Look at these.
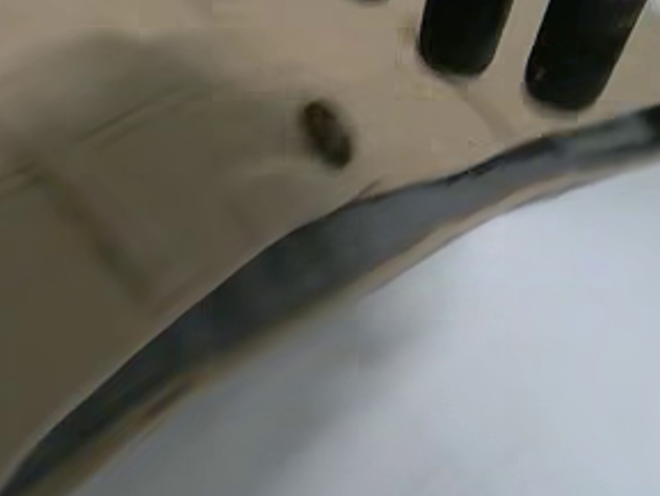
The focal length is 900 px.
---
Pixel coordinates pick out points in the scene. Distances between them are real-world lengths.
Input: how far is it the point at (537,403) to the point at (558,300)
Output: roughly 0.046 m
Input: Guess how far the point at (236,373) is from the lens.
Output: roughly 0.185 m
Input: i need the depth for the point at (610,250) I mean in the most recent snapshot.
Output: roughly 0.306 m
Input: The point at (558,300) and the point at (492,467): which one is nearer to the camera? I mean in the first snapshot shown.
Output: the point at (492,467)
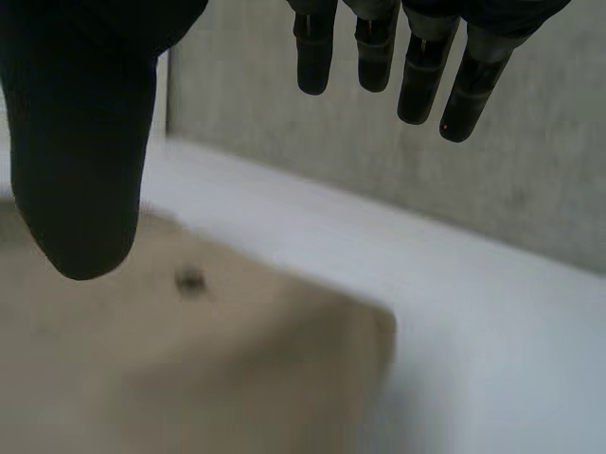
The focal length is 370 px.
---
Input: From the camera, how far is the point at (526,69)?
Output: roughly 0.514 m
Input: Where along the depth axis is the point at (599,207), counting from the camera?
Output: roughly 0.512 m
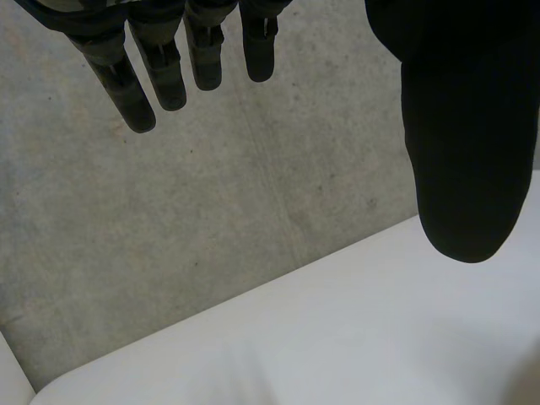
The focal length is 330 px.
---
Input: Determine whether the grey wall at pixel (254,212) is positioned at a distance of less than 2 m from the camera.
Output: yes
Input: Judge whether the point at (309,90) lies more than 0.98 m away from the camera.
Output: no
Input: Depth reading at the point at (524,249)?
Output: roughly 0.515 m
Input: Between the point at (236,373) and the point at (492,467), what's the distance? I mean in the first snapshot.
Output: roughly 0.063 m
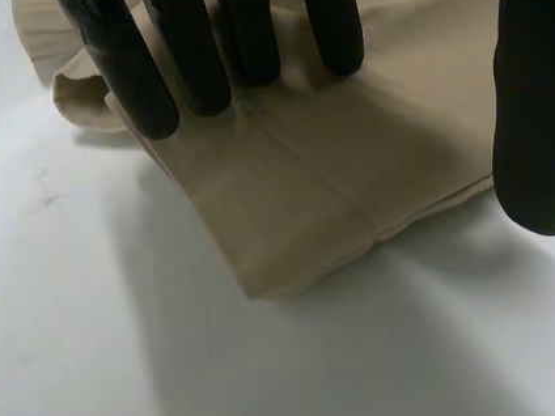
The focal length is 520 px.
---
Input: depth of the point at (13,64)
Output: roughly 0.340 m
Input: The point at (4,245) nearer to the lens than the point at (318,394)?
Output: no
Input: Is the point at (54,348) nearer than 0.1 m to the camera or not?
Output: no
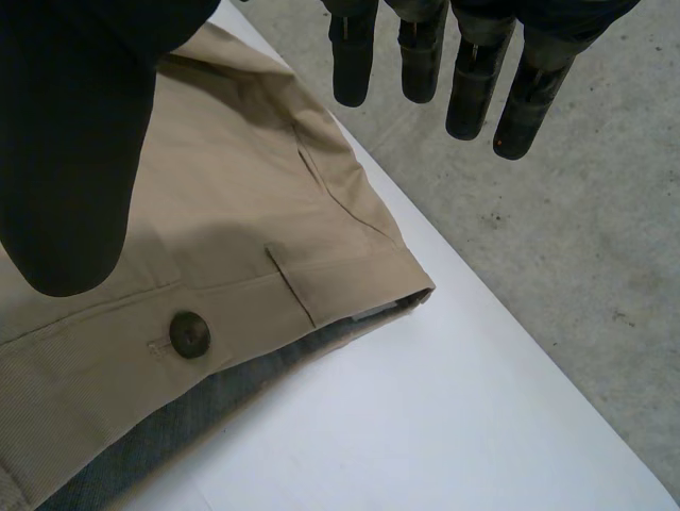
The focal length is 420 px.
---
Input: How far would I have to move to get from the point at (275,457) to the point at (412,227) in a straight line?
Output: roughly 0.423 m
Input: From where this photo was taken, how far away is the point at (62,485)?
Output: roughly 0.117 m
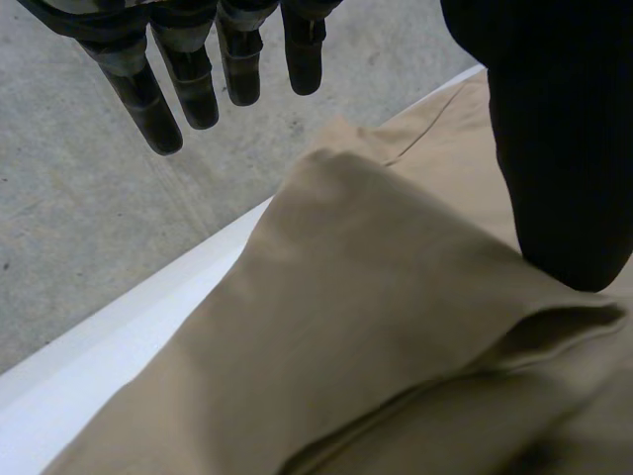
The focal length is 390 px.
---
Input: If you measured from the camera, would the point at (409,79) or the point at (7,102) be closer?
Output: the point at (7,102)
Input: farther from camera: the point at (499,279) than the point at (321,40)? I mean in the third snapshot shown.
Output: no
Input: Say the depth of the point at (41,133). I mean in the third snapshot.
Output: roughly 0.580 m
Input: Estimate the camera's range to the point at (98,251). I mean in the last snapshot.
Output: roughly 0.479 m
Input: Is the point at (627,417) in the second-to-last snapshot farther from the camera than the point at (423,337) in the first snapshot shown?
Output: yes
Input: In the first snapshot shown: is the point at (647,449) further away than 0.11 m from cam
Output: yes
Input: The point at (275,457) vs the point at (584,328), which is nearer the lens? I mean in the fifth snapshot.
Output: the point at (275,457)
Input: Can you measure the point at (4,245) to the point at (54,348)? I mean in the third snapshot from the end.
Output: roughly 0.060 m
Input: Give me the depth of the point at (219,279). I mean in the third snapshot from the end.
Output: roughly 0.156 m
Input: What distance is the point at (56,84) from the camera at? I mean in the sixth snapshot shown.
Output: roughly 0.451 m
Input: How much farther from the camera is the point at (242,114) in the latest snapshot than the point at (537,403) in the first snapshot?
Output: 0.336 m
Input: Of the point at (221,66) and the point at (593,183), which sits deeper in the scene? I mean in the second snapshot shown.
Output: the point at (221,66)
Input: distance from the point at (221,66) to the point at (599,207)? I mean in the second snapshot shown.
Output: roughly 0.711 m
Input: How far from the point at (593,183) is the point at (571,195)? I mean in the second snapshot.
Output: roughly 0.028 m
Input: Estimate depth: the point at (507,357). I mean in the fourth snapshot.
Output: roughly 0.119 m
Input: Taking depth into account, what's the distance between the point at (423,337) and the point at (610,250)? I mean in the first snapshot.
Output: roughly 0.107 m
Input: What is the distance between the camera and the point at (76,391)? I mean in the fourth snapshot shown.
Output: roughly 0.145 m
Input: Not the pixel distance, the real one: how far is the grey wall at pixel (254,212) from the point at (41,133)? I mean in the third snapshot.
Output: roughly 0.414 m
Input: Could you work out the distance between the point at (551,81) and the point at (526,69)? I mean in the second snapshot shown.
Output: roughly 0.036 m
